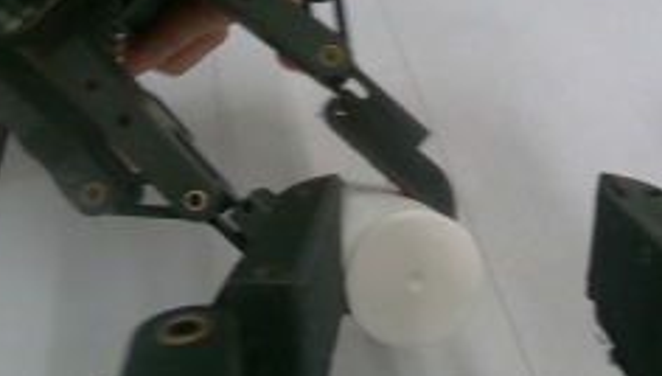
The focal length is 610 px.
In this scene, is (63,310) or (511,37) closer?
(63,310)

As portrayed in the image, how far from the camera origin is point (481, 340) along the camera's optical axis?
191 mm

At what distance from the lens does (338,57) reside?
146mm

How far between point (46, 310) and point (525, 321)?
0.595 ft

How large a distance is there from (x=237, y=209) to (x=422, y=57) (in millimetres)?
175

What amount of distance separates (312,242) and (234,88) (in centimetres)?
23.8

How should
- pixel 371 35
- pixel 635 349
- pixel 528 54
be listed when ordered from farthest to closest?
pixel 371 35 > pixel 528 54 > pixel 635 349

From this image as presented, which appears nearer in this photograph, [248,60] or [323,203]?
[323,203]

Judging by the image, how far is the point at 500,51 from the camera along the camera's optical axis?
0.917 ft

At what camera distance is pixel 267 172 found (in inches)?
10.51

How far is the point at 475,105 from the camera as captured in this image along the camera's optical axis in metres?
0.261

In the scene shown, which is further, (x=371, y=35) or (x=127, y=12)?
(x=371, y=35)

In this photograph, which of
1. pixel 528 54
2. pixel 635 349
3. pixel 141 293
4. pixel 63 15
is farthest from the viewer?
pixel 528 54

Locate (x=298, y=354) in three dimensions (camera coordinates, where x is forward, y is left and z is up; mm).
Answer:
(74, 4, -20)

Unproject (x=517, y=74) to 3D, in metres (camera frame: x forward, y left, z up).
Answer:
(0.267, -0.084, 0.051)

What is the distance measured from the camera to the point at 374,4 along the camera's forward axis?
328mm

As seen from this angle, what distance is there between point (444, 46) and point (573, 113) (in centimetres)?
7.7

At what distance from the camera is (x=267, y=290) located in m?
0.073

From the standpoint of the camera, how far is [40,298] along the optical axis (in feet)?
0.836

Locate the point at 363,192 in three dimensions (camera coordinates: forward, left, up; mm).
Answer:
(153, -9, -1)

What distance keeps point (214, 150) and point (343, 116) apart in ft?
0.506

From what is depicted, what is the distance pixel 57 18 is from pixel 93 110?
22mm

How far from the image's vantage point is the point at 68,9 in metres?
0.144
